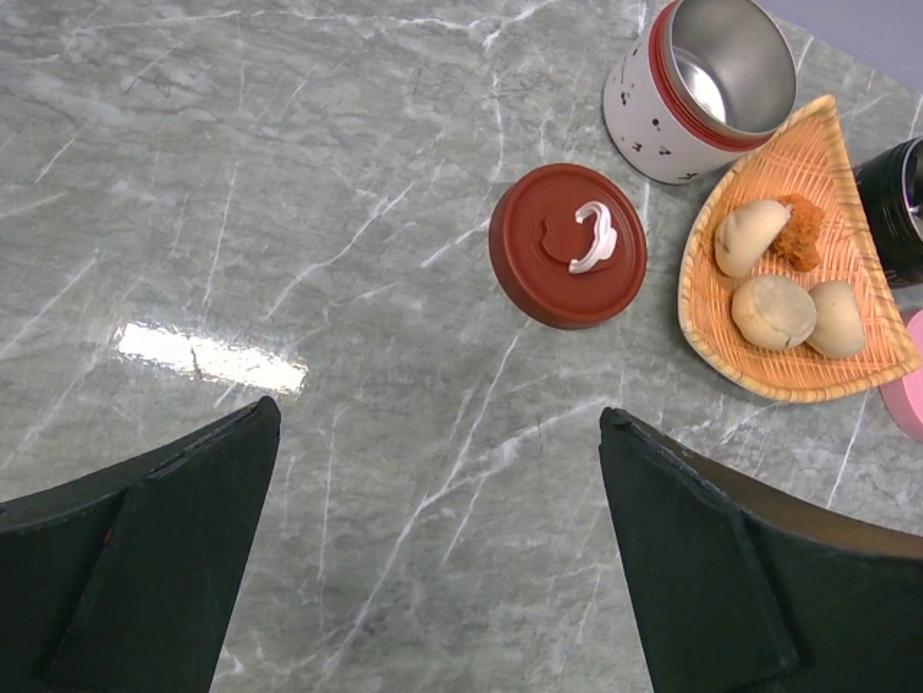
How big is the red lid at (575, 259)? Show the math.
Real size ≈ 11.0 cm
Endpoints: (522, 179), (613, 315)
Size in the image = √((613 − 522)² + (315 − 179)²) = 164 px
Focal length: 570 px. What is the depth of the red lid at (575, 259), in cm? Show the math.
Distance = focal length × real size ÷ size in the image = 570 × 11.0 ÷ 164 = 38.2 cm
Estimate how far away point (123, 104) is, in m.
0.322
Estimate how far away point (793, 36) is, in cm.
52.0
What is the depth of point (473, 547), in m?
0.348
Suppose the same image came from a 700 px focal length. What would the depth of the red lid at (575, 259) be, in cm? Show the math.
Distance = focal length × real size ÷ size in the image = 700 × 11.0 ÷ 164 = 47.0 cm
